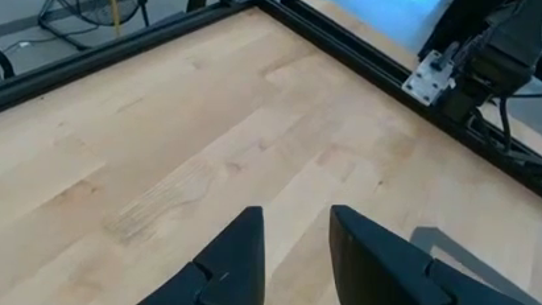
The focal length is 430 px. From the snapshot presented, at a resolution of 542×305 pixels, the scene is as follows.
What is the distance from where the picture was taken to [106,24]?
1846mm

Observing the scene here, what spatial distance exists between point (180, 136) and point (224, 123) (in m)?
0.062

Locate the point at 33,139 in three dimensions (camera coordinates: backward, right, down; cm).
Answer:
(-39.9, -22.8, -1.3)

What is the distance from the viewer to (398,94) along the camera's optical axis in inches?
26.36

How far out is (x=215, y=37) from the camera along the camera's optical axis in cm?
61.9

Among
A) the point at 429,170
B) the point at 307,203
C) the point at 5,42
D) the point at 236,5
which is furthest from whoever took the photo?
the point at 5,42

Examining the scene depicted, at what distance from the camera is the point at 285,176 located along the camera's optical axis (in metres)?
0.482

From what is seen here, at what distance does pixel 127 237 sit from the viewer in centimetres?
36.7

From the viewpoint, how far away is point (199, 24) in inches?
24.30

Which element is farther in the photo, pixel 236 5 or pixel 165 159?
pixel 236 5

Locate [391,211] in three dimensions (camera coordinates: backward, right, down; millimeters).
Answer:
(-501, 138, 68)

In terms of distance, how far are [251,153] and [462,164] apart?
32.0 cm

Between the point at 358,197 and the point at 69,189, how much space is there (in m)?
0.308

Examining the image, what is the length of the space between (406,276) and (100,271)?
0.322 metres

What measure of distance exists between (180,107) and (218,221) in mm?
156

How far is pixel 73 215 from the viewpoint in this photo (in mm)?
362

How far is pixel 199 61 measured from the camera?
0.568 m

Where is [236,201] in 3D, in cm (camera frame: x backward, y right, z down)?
(-43.4, -3.5, 4.9)

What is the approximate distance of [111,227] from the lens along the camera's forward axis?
36.7cm

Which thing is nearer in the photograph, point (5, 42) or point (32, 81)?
point (32, 81)

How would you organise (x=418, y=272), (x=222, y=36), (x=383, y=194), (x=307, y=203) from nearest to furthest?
(x=418, y=272) < (x=307, y=203) < (x=383, y=194) < (x=222, y=36)

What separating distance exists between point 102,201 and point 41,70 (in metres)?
0.168

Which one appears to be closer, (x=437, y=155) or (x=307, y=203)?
(x=307, y=203)
